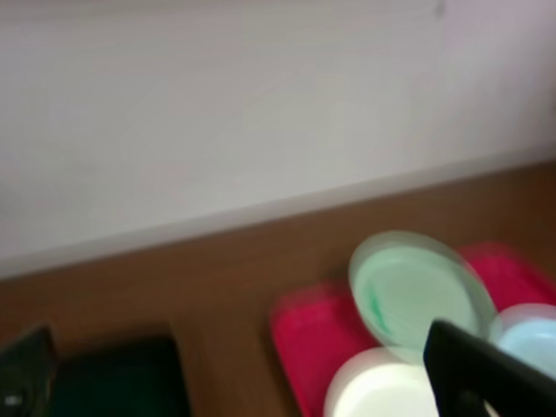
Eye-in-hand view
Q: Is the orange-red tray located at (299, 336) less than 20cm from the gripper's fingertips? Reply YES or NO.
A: NO
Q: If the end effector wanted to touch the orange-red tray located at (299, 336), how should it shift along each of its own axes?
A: 7.5cm right, 30.1cm down, 30.5cm forward
